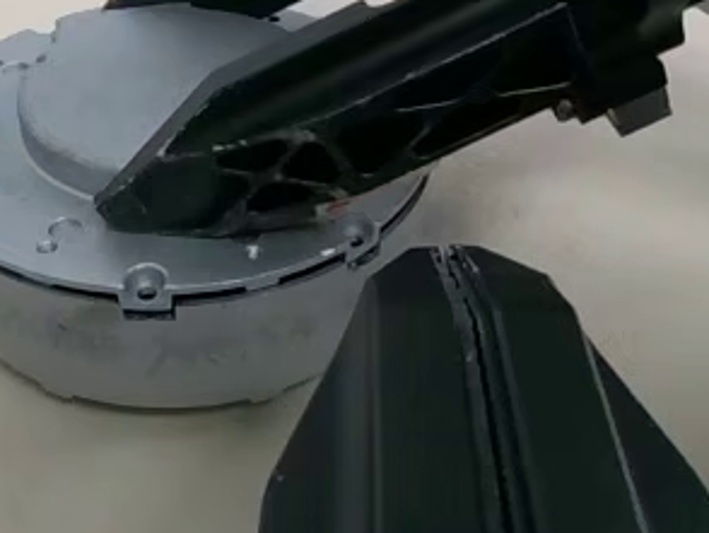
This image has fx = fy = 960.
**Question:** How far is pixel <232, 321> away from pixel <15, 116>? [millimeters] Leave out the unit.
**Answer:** 59

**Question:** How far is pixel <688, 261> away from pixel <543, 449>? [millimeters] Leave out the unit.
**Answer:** 153

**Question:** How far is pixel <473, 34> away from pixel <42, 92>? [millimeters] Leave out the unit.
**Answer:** 81

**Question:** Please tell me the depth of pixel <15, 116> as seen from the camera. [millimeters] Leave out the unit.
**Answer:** 171

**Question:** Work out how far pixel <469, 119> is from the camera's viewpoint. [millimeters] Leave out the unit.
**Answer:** 138

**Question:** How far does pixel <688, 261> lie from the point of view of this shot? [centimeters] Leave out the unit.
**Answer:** 20.5

